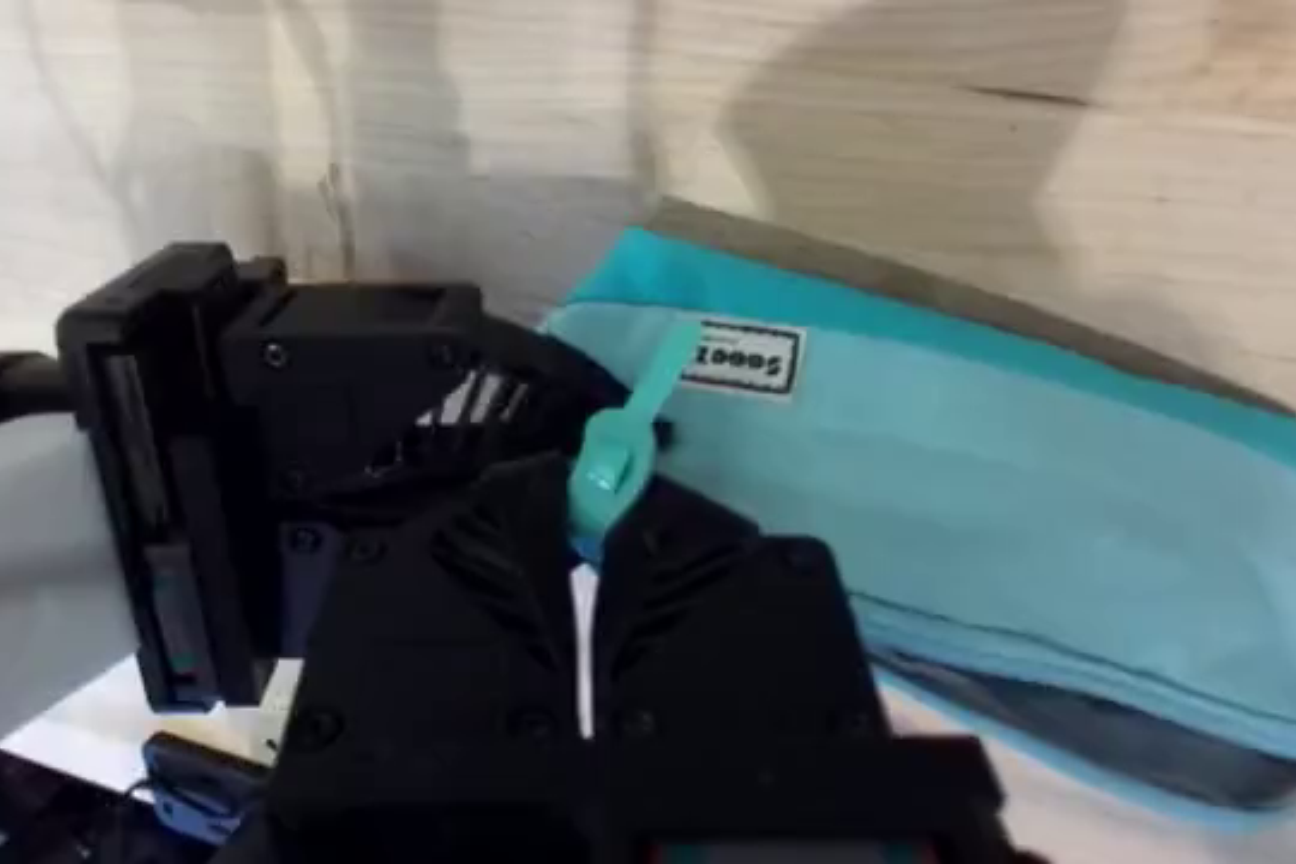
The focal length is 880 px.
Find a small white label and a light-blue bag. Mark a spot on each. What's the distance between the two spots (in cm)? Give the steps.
Small white label: at (745, 361), depth ≈ 21.6 cm
Light-blue bag: at (1071, 512), depth ≈ 21.5 cm
Difference across the image ≈ 8.8 cm
Depth difference = 21.6 - 21.5 = 0.1 cm
Straight-line distance = √(difference across the image² + depth difference²) = √(8.8² + 0.1²) = 8.8 cm
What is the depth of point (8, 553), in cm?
16.6
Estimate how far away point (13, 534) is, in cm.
16.7
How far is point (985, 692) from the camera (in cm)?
21.6
